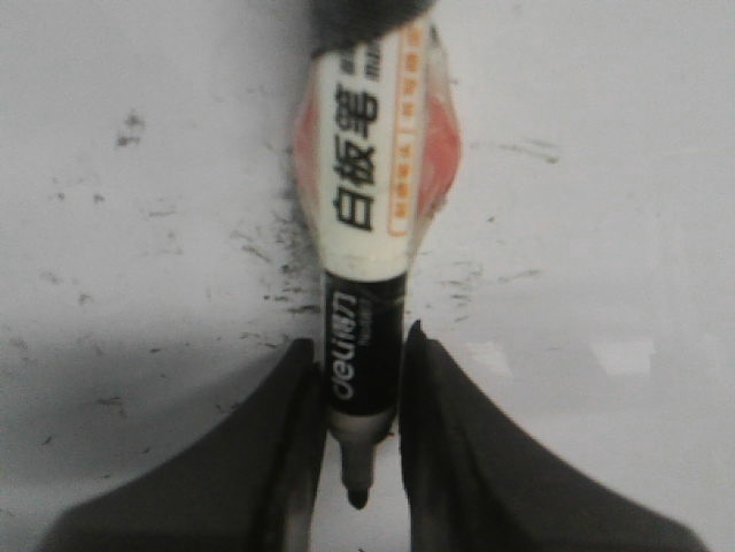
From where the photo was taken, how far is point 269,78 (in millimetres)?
102

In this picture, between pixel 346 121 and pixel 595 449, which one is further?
pixel 595 449

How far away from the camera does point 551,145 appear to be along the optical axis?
0.353 ft

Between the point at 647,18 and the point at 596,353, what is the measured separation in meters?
0.070

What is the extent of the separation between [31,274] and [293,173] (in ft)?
0.197

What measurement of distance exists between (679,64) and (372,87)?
5.9cm

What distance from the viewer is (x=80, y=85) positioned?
0.102 meters

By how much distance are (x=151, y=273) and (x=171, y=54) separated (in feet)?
0.147

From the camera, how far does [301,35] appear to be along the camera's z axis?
0.099 m

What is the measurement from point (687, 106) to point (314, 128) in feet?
0.229

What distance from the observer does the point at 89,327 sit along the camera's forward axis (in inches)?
4.91

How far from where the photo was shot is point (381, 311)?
9.8cm

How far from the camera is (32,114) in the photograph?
0.105 m

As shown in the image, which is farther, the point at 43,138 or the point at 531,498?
the point at 43,138

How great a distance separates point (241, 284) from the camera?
12.0cm

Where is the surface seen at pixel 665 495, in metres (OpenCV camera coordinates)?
(0.078, 0.064, 0.148)

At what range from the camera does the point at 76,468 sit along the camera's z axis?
0.467 feet

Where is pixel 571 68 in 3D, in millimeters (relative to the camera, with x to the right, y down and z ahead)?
(36, -33, 102)

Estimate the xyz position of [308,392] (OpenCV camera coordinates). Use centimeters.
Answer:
(-1.1, 2.5, 10.0)

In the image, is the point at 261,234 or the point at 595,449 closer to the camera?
the point at 261,234

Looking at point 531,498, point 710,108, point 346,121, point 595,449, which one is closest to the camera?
point 531,498

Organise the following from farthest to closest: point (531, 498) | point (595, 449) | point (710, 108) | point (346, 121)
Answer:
point (595, 449)
point (710, 108)
point (346, 121)
point (531, 498)

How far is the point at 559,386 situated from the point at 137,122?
10.8 centimetres
